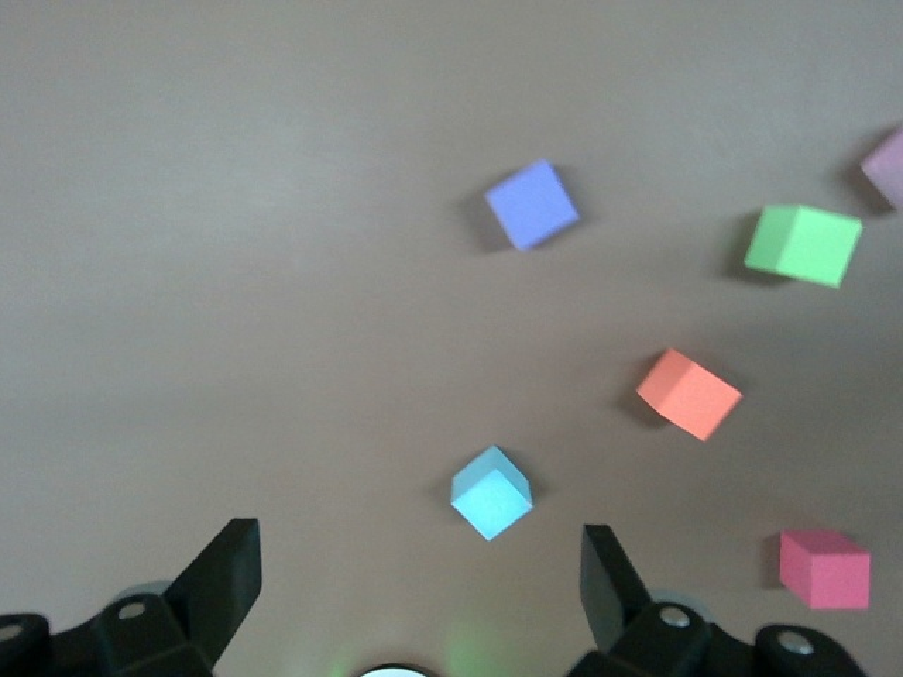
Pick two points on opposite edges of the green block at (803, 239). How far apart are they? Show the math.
Real size ~ 6.1 cm
Edge pixels: (795, 277), (811, 208)
Size in the image = sqrt((811 - 795)**2 + (277 - 208)**2) = 71 px
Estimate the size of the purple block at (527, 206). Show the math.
Real size ~ 6.2 cm
Edge pixels: (501, 222), (563, 187)
Size in the image = sqrt((563 - 501)**2 + (222 - 187)**2) = 71 px
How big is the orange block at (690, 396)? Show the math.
Real size ~ 8.3 cm
Edge pixels: (651, 370), (723, 418)
Size in the image = sqrt((723 - 651)**2 + (418 - 370)**2) = 87 px
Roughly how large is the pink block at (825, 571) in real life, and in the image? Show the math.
Real size ~ 8.2 cm
Edge pixels: (825, 531), (825, 608)
Size in the image = 608 - 531 = 77 px
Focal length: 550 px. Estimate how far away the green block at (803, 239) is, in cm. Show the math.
Depth = focal length * real size / size in the image = 550 * 6.1 / 71 = 47.3 cm
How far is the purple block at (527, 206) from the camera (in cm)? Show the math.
Depth = focal length * real size / size in the image = 550 * 6.2 / 71 = 48.0 cm
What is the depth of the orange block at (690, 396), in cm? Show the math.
Depth = focal length * real size / size in the image = 550 * 8.3 / 87 = 52.5 cm
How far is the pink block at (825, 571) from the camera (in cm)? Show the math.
Depth = focal length * real size / size in the image = 550 * 8.2 / 77 = 58.6 cm
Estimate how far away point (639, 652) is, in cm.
9.2
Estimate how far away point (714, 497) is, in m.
0.62
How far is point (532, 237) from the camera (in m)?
0.49
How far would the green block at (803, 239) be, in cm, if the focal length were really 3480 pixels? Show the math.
Depth = focal length * real size / size in the image = 3480 * 6.1 / 71 = 299.0 cm
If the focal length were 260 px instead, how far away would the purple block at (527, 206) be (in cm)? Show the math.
Depth = focal length * real size / size in the image = 260 * 6.2 / 71 = 22.7 cm
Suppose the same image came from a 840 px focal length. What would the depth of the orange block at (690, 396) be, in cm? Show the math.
Depth = focal length * real size / size in the image = 840 * 8.3 / 87 = 80.1 cm
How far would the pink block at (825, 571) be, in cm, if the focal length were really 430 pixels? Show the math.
Depth = focal length * real size / size in the image = 430 * 8.2 / 77 = 45.8 cm
